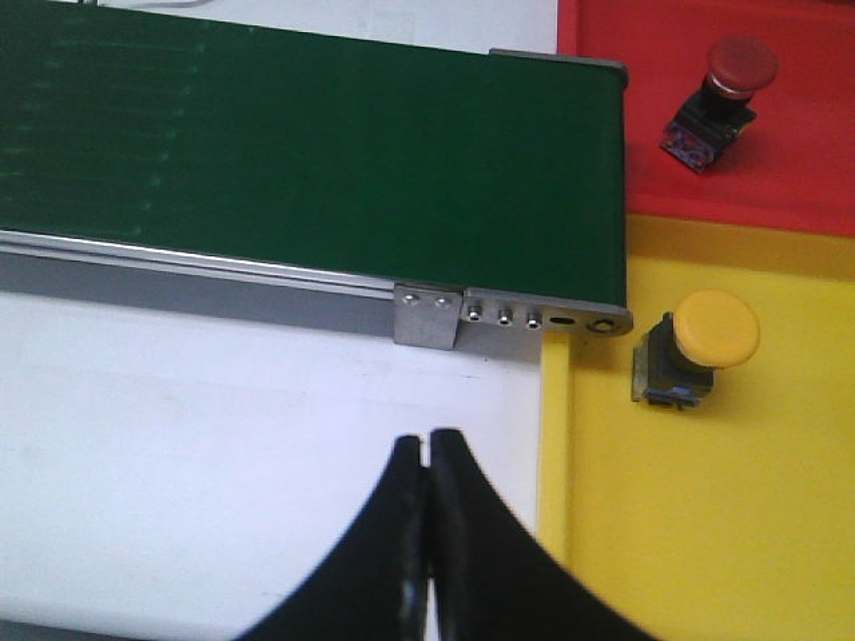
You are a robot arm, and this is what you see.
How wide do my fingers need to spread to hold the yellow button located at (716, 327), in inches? 1.4 in
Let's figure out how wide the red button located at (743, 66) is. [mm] 36 mm
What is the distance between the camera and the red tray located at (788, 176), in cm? 42.8 cm
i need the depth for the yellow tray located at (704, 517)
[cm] 33.2 cm
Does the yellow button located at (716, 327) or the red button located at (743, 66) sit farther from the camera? The red button
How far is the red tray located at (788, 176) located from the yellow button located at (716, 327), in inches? 7.5 in
